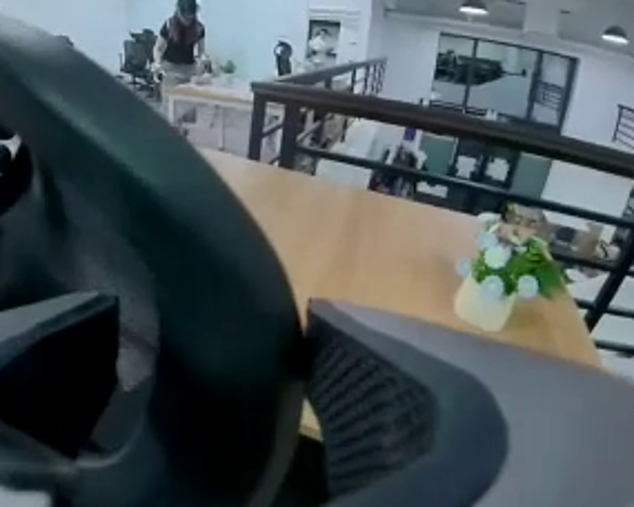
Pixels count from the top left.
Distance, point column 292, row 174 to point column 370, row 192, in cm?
I'd say 26.3 cm.

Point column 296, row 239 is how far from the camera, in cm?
Its depth is about 81.6 cm.

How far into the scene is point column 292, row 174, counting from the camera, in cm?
Looks like 113.6 cm.

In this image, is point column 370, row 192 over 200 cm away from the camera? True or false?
False.

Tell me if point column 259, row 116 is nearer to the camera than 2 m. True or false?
True.

